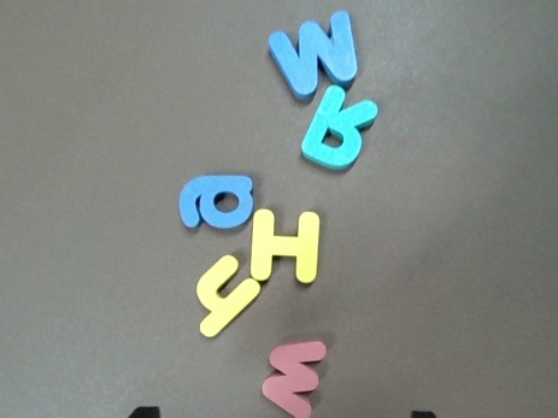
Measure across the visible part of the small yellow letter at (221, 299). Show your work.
Physical size ≈ 2.3 cm
Edge pixels: (201, 277), (237, 315)
Apparent size = √((237 - 201)² + (315 - 277)²) = 52 px
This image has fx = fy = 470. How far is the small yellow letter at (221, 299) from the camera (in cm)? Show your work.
Depth = focal length × physical size / apparent size = 470 × 2.3 / 52 = 20.8 cm
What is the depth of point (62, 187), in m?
0.216
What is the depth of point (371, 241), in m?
0.217
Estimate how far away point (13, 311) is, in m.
0.215
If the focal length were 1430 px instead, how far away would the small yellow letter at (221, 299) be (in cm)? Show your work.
Depth = focal length × physical size / apparent size = 1430 × 2.3 / 52 = 63.2 cm
